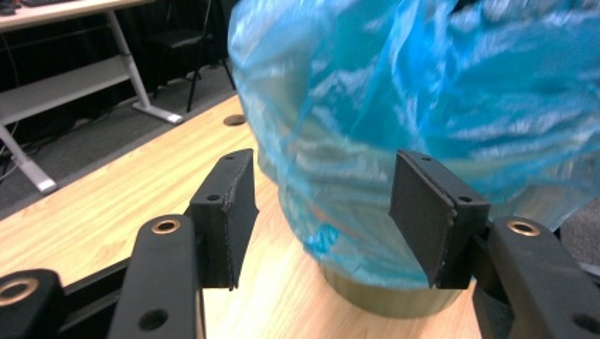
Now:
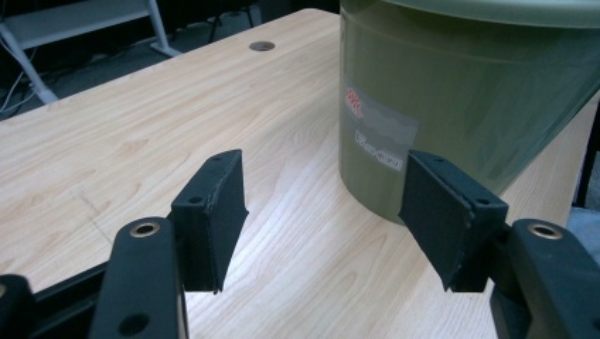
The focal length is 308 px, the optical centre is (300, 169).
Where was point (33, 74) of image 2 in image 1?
[15, 148]
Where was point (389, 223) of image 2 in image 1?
[369, 315]
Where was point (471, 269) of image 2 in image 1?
on the gripper
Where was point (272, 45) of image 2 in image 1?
[244, 118]
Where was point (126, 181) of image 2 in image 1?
hidden
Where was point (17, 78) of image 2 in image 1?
[0, 153]
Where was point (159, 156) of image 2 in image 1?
hidden
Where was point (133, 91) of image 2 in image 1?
[110, 184]
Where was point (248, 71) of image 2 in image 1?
[223, 150]
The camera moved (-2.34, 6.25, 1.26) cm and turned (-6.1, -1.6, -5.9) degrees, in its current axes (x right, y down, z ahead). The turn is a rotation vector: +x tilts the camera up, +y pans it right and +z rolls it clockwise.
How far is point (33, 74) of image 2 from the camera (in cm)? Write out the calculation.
Same point in image 1: (15, 148)
Lens distortion: small
Without the rotation = (15, 148) rotated by (6.1, 1.6, 5.9) degrees = (31, 87)
Shift in y = 87 - 74 = 13 px
Pixels from centre = 87 - 169 = -82 px
Depth = (focal length * move down - pixels from centre * move ahead) / shift = (308 * 6.25 - (-82) * 1.26) / 13 = (1925 - (-103.32)) / 13 = 2028.32 / 13 = 156.0 cm
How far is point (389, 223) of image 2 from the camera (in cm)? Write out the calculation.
Same point in image 1: (369, 315)
Lens distortion: small
Without the rotation = (369, 315) rotated by (6.1, 1.6, 5.9) degrees = (362, 284)
Shift in y = 284 - 223 = 61 px
Pixels from centre = 284 - 169 = 115 px
Depth = (focal length * move down - pixels from centre * move ahead) / shift = (308 * 6.25 - 115 * 1.26) / 61 = (1925 - 144.9) / 61 = 1780.1 / 61 = 29.2 cm
